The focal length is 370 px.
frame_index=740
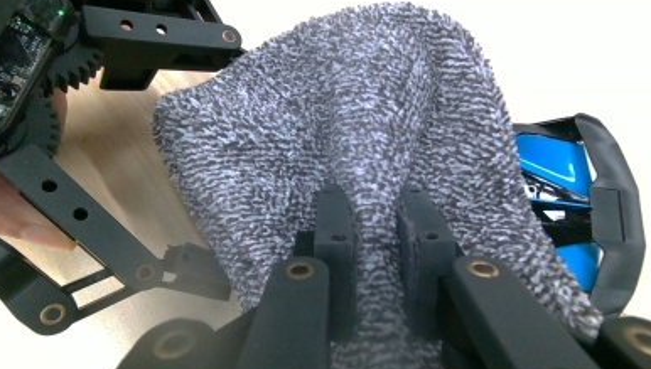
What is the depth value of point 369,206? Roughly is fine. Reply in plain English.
It's about 9 cm away.
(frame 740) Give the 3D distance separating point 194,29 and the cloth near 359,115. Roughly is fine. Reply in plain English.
7 cm
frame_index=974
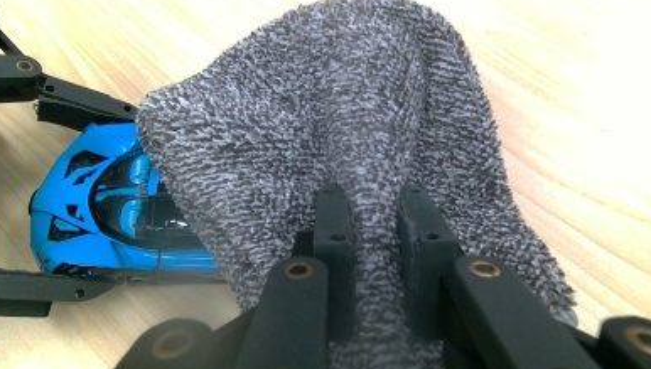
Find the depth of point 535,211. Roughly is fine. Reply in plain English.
Estimated at 15 cm.
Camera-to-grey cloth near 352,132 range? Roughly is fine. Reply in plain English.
It's roughly 10 cm from the lens.
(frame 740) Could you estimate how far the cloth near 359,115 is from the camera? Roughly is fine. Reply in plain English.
10 cm or so.
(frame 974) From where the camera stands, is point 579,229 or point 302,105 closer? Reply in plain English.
Point 302,105 is in front.
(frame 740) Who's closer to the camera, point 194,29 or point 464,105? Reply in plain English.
Point 464,105 sits closer.
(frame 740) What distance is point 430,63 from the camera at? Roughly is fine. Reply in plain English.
Roughly 10 cm.
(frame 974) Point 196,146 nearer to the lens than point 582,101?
yes
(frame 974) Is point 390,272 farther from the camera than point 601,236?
no
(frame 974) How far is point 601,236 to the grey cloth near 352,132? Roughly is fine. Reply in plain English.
My estimate is 12 cm.
